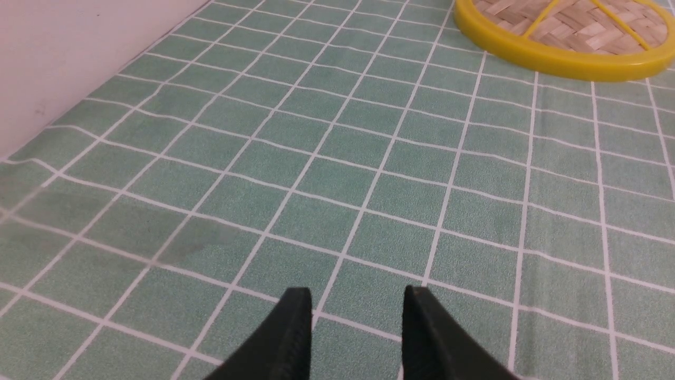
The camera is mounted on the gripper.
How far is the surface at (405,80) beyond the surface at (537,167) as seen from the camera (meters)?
Roughly 0.079 metres farther from the camera.

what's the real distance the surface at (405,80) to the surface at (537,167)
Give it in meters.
Straight line: 0.140 metres.

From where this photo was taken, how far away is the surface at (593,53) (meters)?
It's 0.430 metres away.

